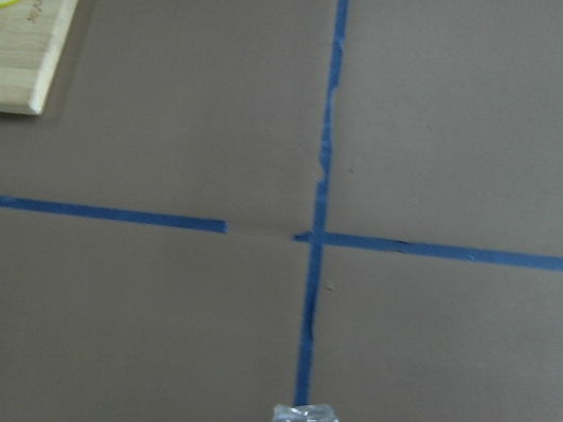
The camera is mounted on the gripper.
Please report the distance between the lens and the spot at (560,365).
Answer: About 33.9 centimeters
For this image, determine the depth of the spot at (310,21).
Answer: About 44.2 centimeters
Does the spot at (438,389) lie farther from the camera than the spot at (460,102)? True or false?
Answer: False
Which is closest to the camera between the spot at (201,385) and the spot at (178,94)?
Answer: The spot at (201,385)
